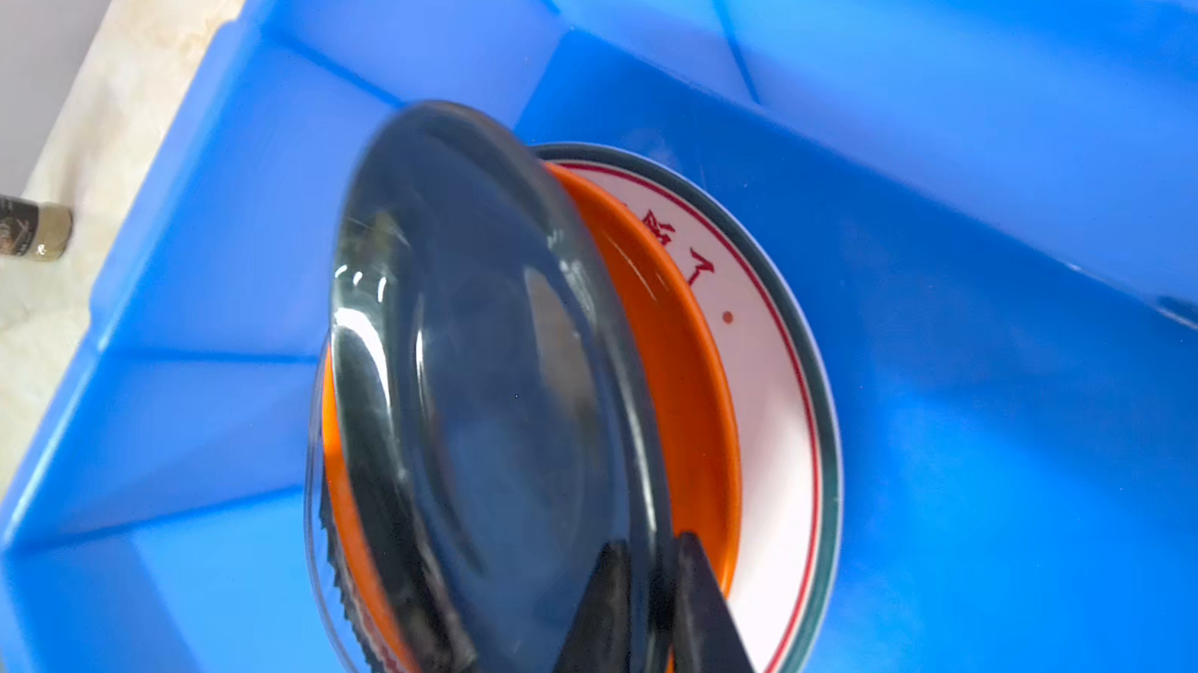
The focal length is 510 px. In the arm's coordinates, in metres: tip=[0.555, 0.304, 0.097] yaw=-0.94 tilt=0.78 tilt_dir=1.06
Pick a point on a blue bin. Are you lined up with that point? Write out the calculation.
Blue bin: pixel (1046, 72)
Going straight down, the gripper lands at: (682, 531)
Gap right in the picture ≈ 0.071 m
Gap up in the picture ≈ 0.074 m
Picture right, in the arm's axes = (cos(yaw), sin(yaw)) = (cos(-0.94), sin(-0.94)) = (0.590, -0.808)
Picture up, in the arm's axes = (-sin(yaw), cos(yaw)) = (0.808, 0.590)
Move = gap right × picture right + gap up × picture up = 0.071 × (0.590, -0.808) + 0.074 × (0.808, 0.590) = (0.102, -0.014) m
New position = tip + move = (0.555, 0.304) + (0.102, -0.014) = (0.657, 0.290) m
Length of the move = √(0.102² + (-0.014)²) = 0.103 m
Lined up (within 0.02 m)? 0.103 ≥ 0.02, so no
